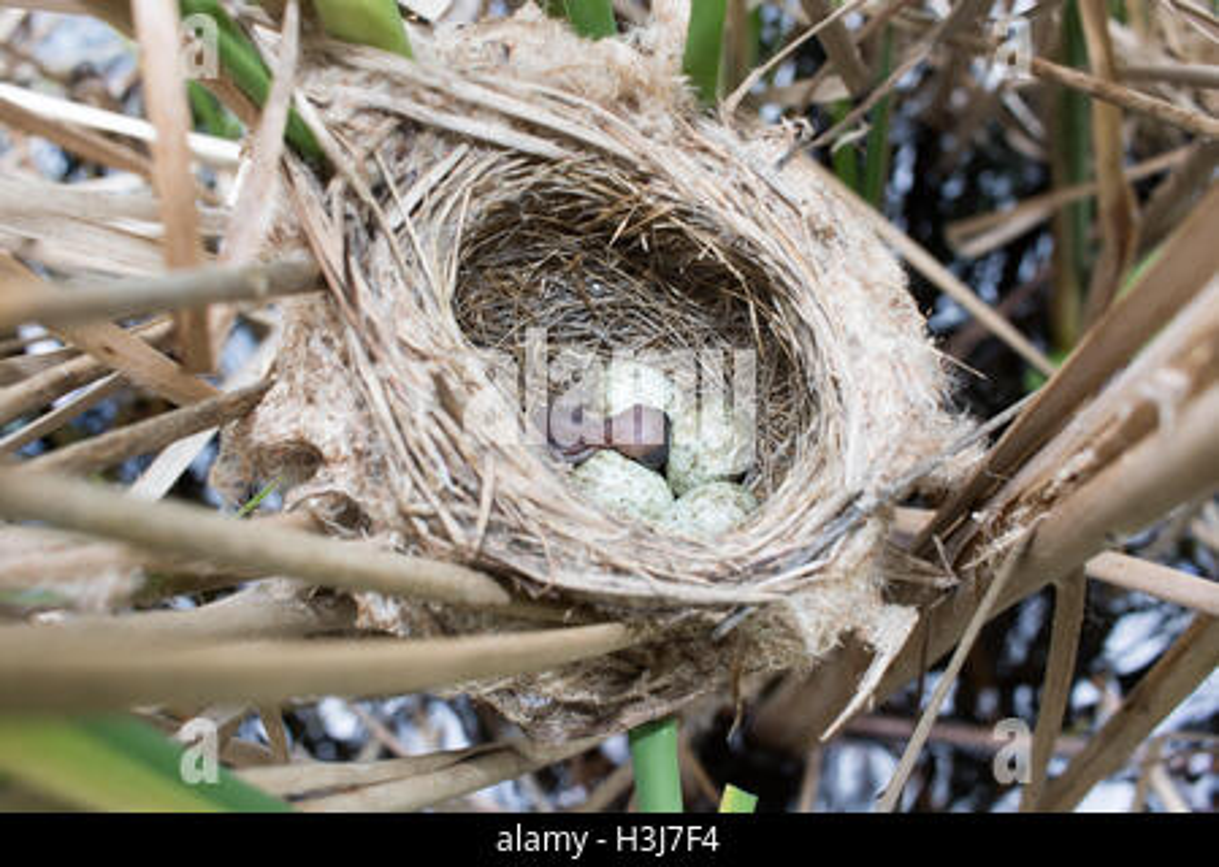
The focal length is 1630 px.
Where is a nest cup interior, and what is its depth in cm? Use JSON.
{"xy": [632, 302], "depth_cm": 32.2}
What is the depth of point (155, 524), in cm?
17.1
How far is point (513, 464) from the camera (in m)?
0.240
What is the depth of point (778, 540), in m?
0.249
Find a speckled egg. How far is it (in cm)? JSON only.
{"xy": [624, 486], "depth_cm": 30.3}
